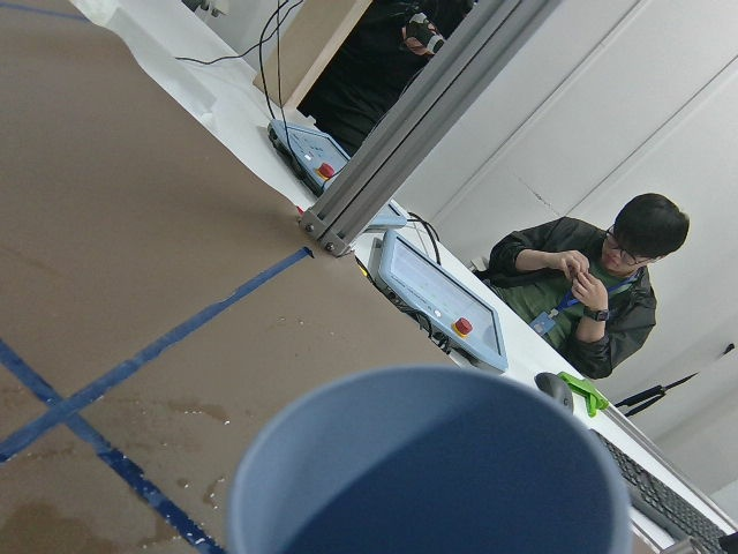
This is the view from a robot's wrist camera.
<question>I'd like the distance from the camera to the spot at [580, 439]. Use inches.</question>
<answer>5.7 inches.</answer>
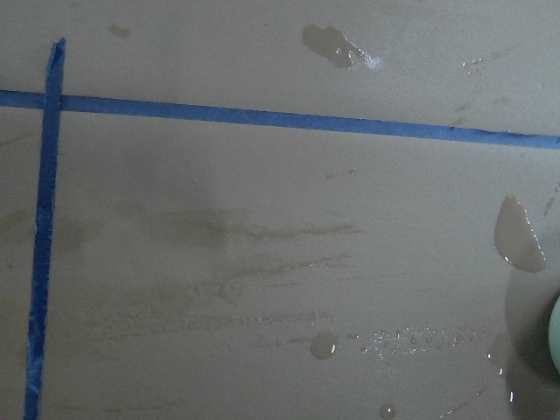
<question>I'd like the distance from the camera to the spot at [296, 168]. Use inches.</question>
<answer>10.9 inches.</answer>
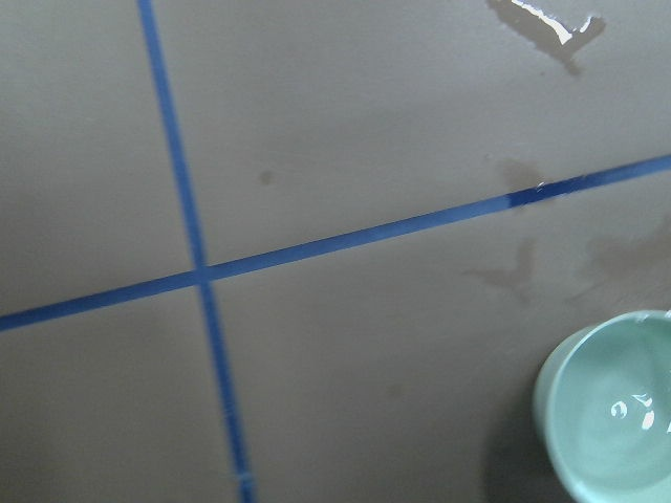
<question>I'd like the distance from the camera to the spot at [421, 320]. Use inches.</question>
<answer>12.8 inches.</answer>
